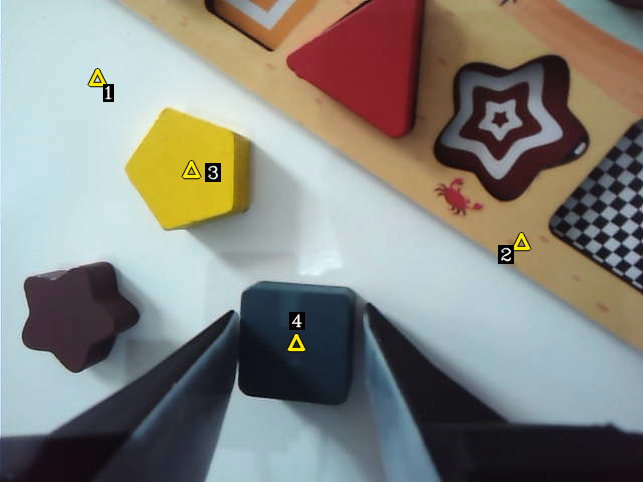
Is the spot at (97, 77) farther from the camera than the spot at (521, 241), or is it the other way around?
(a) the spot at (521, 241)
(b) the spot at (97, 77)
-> (b) the spot at (97, 77)
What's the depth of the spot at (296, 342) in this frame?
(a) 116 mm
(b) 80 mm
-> (a) 116 mm
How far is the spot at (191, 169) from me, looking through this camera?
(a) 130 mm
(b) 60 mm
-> (a) 130 mm
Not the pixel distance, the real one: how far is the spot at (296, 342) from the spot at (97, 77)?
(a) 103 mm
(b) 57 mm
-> (a) 103 mm
